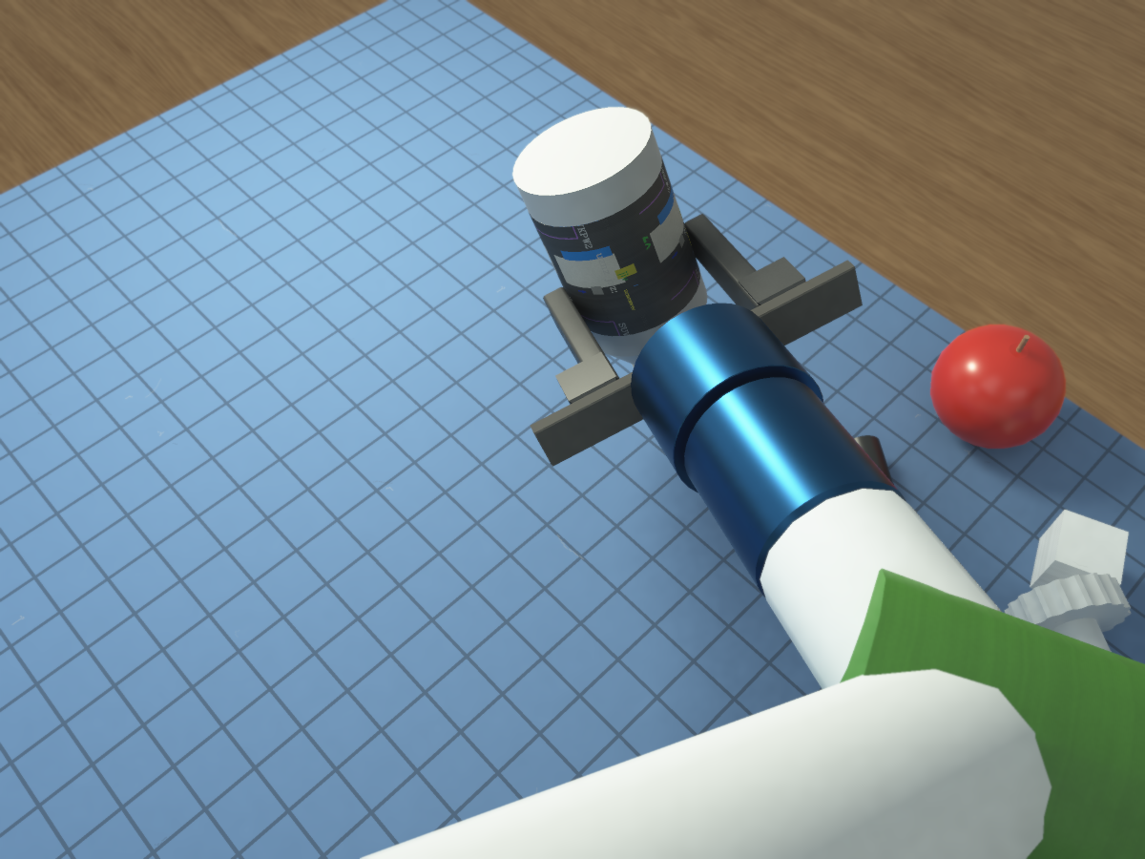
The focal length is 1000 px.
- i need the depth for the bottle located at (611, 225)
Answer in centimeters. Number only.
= 38.6
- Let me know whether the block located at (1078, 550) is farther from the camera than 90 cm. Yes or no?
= No
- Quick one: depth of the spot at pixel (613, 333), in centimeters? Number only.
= 42.6
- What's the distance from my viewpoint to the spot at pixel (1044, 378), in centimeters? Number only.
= 47.1
